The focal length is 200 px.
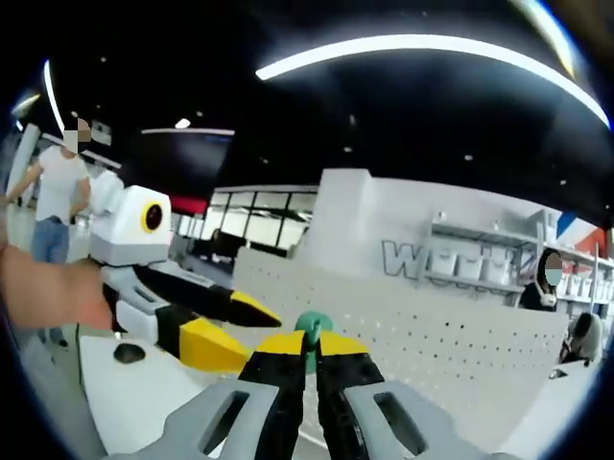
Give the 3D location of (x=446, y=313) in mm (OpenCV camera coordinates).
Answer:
(194, 110, 227)

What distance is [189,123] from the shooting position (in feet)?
8.02

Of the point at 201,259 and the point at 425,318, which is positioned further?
the point at 201,259

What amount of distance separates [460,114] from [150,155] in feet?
8.19

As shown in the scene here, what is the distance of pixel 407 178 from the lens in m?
2.67

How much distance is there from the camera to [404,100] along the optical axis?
1.55 m

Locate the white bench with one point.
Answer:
(125,402)

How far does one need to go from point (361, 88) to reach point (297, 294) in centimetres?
212.0

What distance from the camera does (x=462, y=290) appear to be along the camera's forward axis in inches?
76.57

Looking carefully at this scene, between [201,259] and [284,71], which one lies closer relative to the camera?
[284,71]

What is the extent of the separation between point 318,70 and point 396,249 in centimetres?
235.4

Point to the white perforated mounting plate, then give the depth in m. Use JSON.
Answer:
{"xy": [452, 335], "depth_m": 0.214}

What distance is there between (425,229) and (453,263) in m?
0.81

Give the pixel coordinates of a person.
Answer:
(53, 201)

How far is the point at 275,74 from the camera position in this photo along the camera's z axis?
4.314 feet

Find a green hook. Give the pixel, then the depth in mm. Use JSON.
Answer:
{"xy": [312, 325], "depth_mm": 122}

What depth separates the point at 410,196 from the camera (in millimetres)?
2580

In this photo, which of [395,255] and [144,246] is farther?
[395,255]

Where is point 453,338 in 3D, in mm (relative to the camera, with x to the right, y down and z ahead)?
(205, 147, 212)

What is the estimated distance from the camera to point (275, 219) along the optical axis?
166.31 inches

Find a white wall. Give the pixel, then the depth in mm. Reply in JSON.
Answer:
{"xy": [398, 213], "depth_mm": 2621}

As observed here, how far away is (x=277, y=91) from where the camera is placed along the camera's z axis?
1935 millimetres
